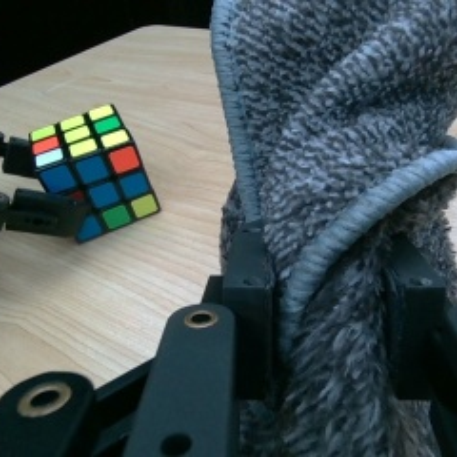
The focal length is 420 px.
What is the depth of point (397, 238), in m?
0.092
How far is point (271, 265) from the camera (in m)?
0.085
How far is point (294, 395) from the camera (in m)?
0.080
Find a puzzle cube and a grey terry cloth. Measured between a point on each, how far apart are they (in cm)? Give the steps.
Puzzle cube: pixel (88, 166), depth ≈ 23.8 cm
Grey terry cloth: pixel (349, 75), depth ≈ 8.3 cm
Gap in the image plane ≈ 12.6 cm
Depth gap = 23.8 − 8.3 = 15.5 cm
Straight-line distance = √(gap in the image plane² + depth gap²) = √(12.6² + 15.5²) = 20.0 cm
